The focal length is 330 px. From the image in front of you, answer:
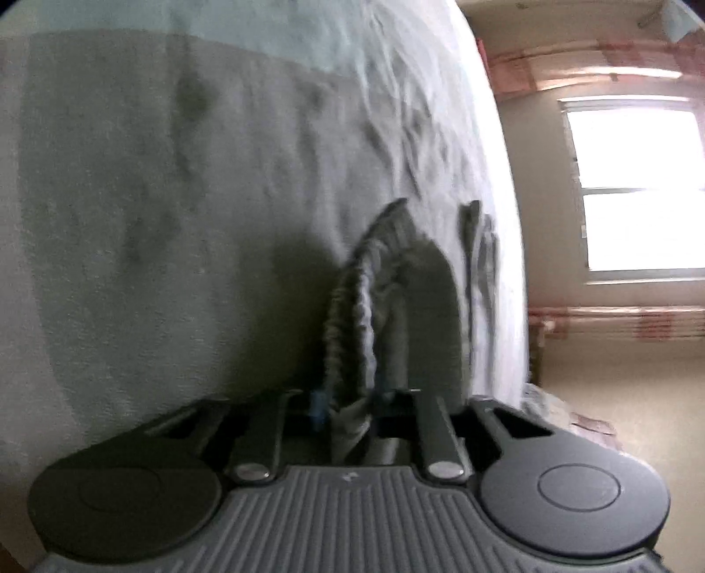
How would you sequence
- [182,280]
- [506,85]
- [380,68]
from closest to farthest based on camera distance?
[182,280], [380,68], [506,85]

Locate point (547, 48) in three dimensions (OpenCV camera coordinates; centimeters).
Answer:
(152.5, -191.8, 162.4)

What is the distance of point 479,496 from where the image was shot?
52mm

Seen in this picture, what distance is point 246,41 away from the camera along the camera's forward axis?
119mm

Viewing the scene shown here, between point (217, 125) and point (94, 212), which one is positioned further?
point (217, 125)

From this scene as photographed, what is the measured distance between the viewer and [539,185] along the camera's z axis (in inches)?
86.32

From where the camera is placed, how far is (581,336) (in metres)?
2.217

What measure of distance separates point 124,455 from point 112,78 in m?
0.119

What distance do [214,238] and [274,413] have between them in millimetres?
71

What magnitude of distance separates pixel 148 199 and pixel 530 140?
109.50 inches

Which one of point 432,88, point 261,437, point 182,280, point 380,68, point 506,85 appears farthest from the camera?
point 506,85

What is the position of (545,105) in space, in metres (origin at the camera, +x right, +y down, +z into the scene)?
(1.543, -1.520, 1.929)

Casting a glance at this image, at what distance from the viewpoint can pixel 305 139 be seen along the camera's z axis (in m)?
0.158

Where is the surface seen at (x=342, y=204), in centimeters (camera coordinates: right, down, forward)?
(-0.5, -5.3, 18.3)

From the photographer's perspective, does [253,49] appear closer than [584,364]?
Yes

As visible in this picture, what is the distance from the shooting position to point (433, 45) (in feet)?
1.229

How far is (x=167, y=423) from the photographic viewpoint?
0.075 meters

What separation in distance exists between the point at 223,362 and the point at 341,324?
0.170ft

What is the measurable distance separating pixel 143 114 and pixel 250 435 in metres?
0.111

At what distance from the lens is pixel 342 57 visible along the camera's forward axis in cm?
18.5

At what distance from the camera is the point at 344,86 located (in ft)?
0.615

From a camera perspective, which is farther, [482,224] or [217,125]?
[482,224]

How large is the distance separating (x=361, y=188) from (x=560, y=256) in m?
2.691
